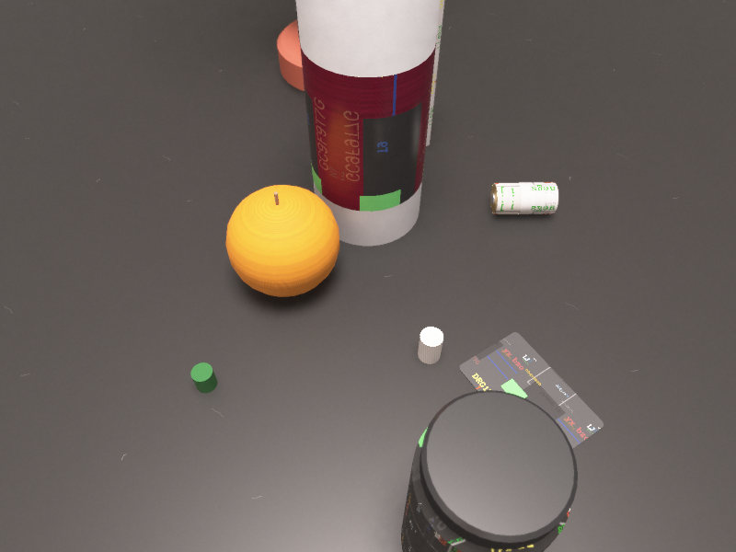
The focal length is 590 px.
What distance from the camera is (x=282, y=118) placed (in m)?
0.58

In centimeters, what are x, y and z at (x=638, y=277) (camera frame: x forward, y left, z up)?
(46.0, -20.9, -0.1)

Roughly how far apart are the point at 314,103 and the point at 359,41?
0.213 feet

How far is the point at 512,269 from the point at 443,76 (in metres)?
0.26

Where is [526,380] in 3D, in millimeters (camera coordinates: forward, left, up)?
(404, -108, -71)

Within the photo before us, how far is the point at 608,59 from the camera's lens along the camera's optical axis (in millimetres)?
643

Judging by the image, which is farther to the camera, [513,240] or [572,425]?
[513,240]

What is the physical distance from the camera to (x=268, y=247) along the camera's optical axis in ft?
1.29

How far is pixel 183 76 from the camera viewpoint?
622 mm

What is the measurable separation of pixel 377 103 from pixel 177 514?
10.90 inches

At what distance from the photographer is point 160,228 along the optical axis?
49.0cm

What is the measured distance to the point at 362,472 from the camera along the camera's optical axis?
1.200 ft

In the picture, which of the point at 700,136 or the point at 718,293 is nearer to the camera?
the point at 718,293

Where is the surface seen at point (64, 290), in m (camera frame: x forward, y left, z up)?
(0.451, 0.231, -0.011)

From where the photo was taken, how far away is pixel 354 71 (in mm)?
354

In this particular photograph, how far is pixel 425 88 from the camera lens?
1.270ft

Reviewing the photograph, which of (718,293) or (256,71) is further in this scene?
(256,71)

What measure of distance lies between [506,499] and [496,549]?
22 mm

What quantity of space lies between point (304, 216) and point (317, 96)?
79mm

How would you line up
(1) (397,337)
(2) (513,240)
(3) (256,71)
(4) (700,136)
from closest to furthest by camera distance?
(1) (397,337) → (2) (513,240) → (4) (700,136) → (3) (256,71)

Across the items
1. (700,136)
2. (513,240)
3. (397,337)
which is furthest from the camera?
(700,136)

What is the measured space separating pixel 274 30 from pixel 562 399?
20.36 inches

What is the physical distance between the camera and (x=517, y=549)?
234mm
